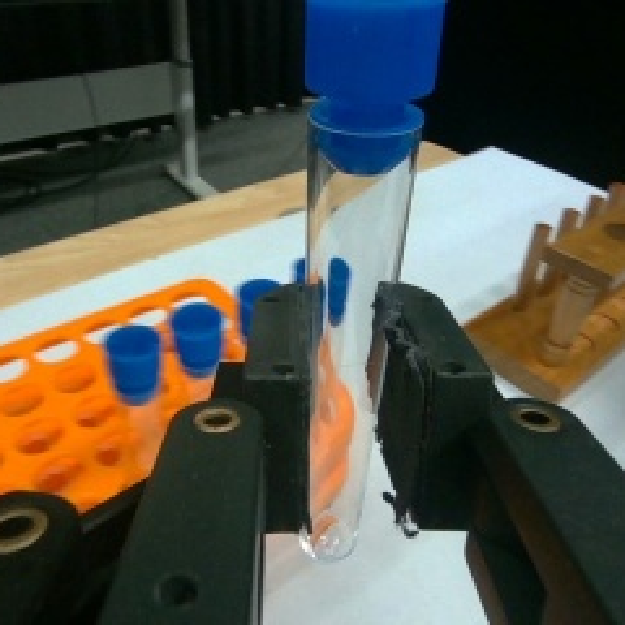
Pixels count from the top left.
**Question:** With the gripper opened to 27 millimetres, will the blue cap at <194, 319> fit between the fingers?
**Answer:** yep

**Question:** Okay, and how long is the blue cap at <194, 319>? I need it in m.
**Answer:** about 0.022 metres

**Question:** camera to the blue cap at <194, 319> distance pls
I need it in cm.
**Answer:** about 16.7 centimetres

